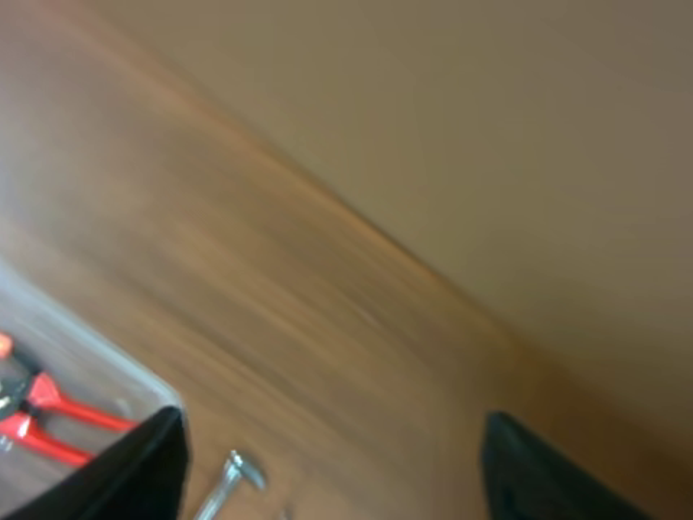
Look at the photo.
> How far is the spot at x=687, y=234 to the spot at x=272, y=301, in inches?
15.4 in
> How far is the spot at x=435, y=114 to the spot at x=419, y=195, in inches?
4.1 in
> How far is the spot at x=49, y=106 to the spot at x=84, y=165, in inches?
2.9 in
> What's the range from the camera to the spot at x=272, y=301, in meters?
0.499 m
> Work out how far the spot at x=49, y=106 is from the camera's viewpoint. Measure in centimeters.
46.3 cm
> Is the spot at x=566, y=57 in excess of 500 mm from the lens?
no
